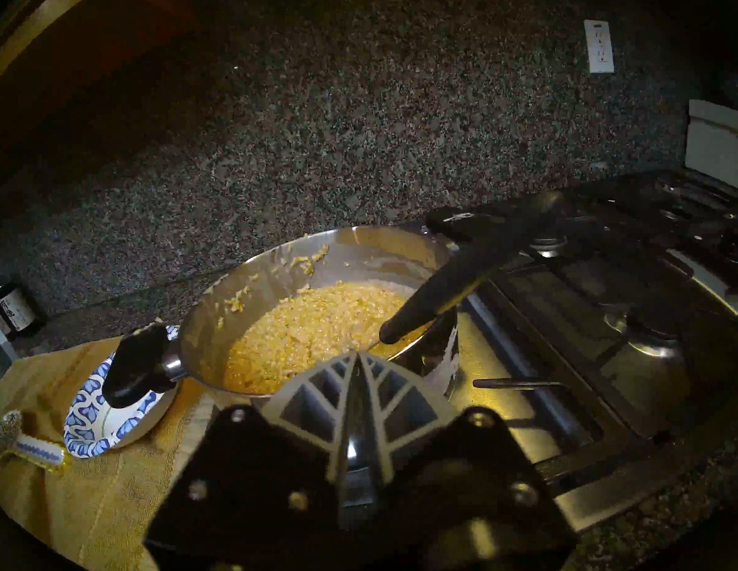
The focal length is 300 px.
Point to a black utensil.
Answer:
(437, 287)

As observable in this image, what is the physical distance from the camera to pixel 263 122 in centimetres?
50.9

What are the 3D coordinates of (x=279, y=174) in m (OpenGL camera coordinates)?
(-0.172, 0.214, -0.558)

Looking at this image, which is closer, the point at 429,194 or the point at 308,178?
the point at 308,178

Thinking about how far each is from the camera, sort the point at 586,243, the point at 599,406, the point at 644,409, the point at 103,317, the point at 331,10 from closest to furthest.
1. the point at 599,406
2. the point at 644,409
3. the point at 586,243
4. the point at 331,10
5. the point at 103,317

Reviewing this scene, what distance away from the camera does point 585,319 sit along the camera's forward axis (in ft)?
1.043

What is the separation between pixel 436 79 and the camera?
500 mm

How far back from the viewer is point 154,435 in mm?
277

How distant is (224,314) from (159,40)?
1.691ft

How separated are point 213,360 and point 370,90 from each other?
1.665ft

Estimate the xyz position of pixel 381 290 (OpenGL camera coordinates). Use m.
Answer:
(0.013, -0.005, -0.300)

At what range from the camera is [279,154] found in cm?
54.1

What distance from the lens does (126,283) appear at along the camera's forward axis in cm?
63.8

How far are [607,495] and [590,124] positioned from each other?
0.699 meters

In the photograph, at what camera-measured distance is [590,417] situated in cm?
19.3

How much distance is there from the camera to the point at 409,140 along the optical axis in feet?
1.809

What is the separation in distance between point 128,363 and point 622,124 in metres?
0.915

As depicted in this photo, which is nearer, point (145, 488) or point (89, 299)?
point (145, 488)
